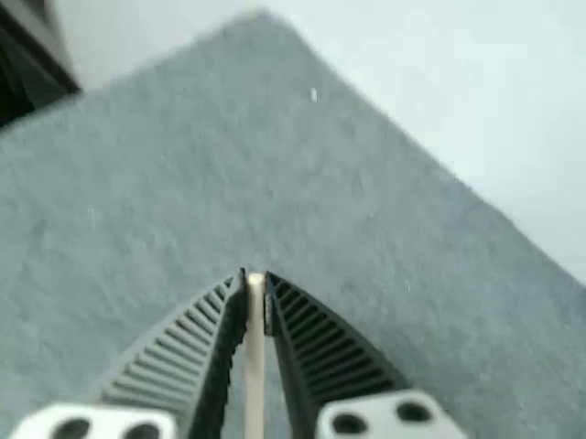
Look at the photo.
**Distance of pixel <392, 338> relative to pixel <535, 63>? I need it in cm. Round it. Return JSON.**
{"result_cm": 26}

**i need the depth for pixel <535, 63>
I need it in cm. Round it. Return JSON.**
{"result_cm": 34}

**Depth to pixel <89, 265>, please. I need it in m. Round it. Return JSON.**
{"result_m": 0.33}

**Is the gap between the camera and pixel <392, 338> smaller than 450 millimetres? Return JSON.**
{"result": true}

